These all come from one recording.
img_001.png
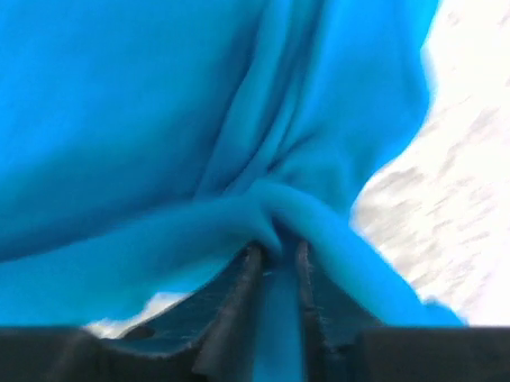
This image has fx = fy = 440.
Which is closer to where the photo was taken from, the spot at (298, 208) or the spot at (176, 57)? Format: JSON {"result": "spot at (298, 208)"}
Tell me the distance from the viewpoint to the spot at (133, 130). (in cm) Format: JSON {"result_cm": 20.1}
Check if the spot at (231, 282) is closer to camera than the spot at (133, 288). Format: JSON {"result": true}
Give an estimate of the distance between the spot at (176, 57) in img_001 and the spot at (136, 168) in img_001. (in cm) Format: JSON {"result_cm": 5.4}
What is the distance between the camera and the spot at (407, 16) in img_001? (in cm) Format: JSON {"result_cm": 23.0}
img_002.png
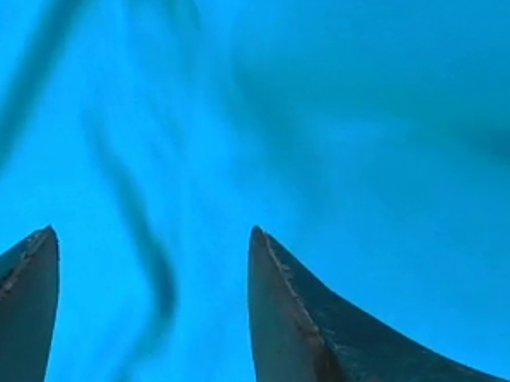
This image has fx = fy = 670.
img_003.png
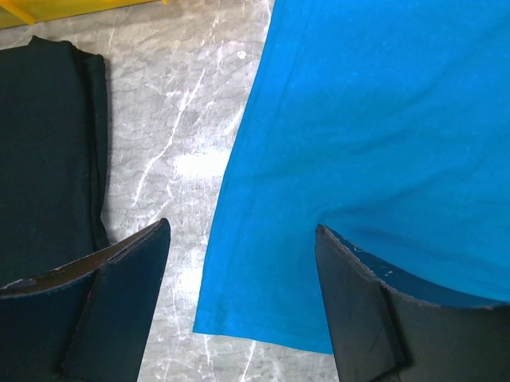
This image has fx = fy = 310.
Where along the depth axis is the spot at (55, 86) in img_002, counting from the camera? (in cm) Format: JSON {"result_cm": 23.1}
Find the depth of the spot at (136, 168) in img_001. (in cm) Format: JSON {"result_cm": 20.8}
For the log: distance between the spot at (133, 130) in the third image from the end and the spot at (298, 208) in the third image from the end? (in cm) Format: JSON {"result_cm": 8.6}
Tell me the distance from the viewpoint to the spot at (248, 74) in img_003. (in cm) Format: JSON {"result_cm": 25.8}
